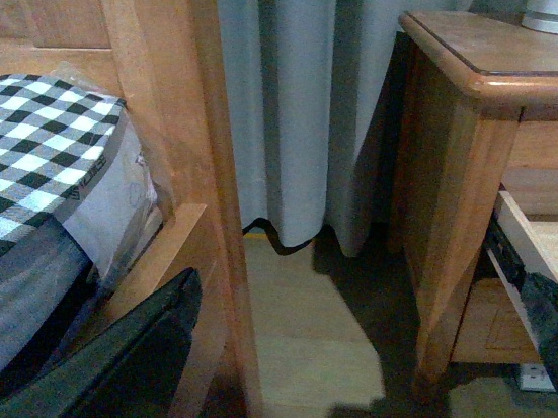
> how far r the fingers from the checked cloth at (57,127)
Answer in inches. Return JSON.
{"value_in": 9.2}
